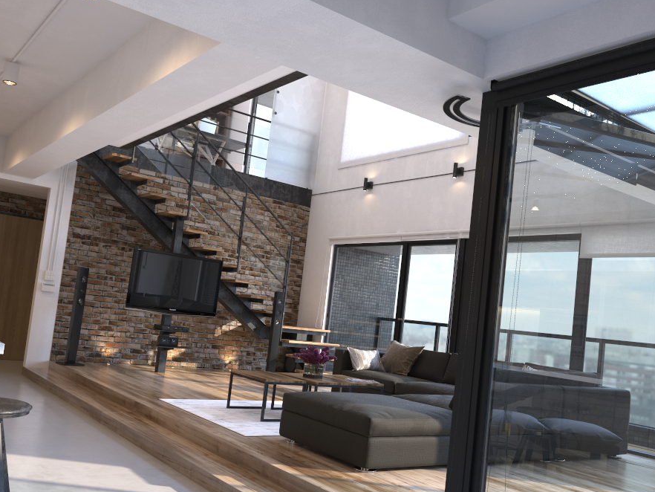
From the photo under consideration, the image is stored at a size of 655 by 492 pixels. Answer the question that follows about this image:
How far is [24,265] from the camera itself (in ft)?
32.0

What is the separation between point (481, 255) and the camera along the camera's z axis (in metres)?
2.99

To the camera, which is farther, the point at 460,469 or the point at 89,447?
the point at 89,447

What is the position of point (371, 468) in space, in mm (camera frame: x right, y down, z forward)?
(269, 1355, 3969)

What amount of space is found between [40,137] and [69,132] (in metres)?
1.11

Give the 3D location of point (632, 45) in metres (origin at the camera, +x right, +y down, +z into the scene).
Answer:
(1.12, -0.74, 2.45)

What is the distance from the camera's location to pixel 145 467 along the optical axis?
4.31 meters

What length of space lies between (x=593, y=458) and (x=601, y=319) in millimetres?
523

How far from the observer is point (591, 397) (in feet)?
8.19

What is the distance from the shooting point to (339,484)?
3621 mm

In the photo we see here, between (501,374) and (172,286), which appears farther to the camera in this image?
(172,286)

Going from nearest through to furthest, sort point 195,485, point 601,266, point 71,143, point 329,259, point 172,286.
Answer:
point 601,266 < point 195,485 < point 71,143 < point 172,286 < point 329,259

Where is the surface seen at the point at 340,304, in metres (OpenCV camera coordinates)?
(0.19, 0.87, 9.75)

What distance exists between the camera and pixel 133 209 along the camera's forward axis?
8473 mm

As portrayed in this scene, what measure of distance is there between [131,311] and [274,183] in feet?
9.70

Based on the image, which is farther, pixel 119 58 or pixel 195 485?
pixel 119 58

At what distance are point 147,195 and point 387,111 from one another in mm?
3554

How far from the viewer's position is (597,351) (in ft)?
8.23

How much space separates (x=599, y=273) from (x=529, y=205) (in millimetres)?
462

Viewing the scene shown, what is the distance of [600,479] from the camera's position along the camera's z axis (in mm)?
2415

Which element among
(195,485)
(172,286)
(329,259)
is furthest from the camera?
(329,259)

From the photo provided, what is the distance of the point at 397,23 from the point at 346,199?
23.8 ft

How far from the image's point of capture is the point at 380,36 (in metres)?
2.67
